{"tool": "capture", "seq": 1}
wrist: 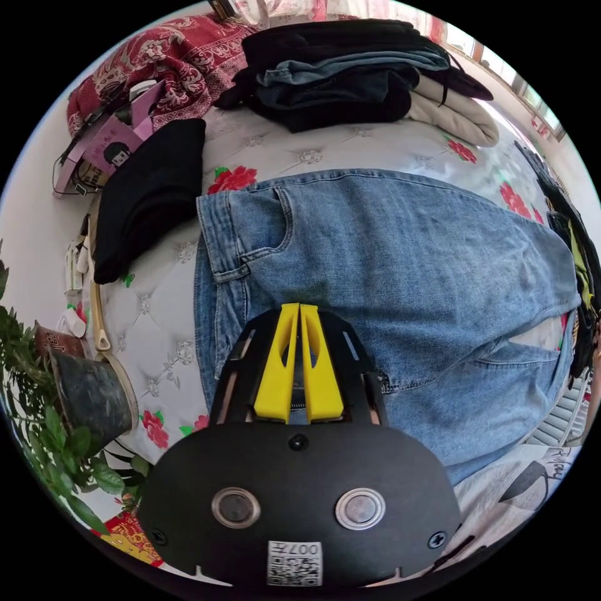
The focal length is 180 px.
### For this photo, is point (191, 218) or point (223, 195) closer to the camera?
That's point (223, 195).

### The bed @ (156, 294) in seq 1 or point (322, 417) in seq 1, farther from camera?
I think the bed @ (156, 294) in seq 1.

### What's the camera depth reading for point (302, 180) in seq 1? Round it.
I'd estimate 0.18 m.

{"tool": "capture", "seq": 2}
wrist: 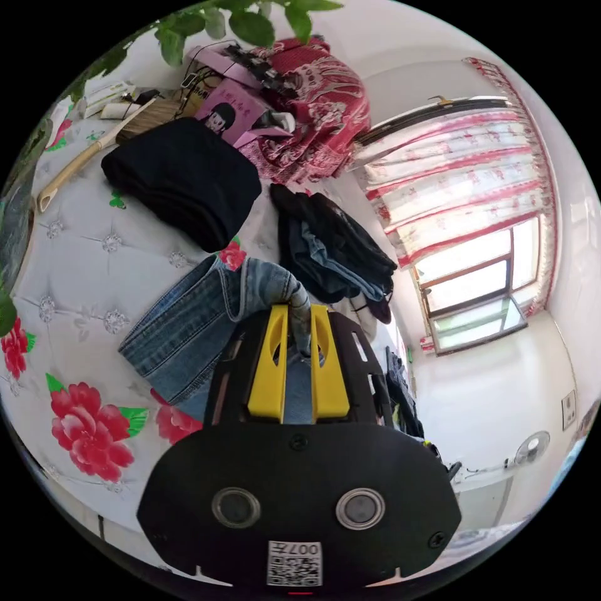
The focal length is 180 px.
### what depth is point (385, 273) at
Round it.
It's roughly 0.51 m from the lens.

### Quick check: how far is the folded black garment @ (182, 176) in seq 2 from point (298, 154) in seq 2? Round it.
Best guess: 0.50 m.

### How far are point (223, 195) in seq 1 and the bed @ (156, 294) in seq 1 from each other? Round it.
About 0.18 m.

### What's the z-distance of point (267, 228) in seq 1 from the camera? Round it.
Point (267, 228) in seq 1 sits about 0.18 m away.

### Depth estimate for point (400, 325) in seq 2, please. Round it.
Its depth is about 2.13 m.

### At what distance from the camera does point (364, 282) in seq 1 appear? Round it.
0.16 m or so.

